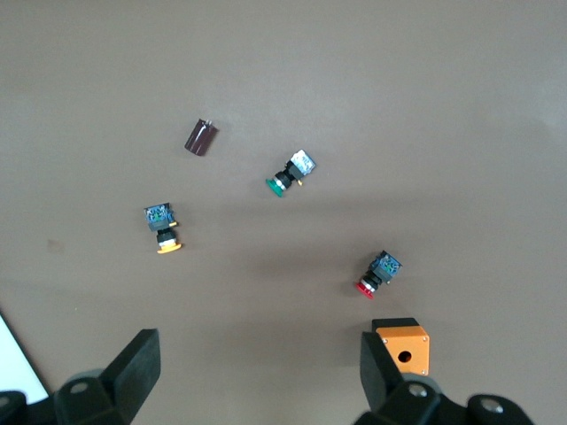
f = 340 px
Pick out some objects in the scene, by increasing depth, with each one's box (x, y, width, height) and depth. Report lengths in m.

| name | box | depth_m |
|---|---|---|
| dark brown cylinder | [184, 120, 34, 36] | 0.530 |
| orange block | [376, 326, 54, 49] | 0.544 |

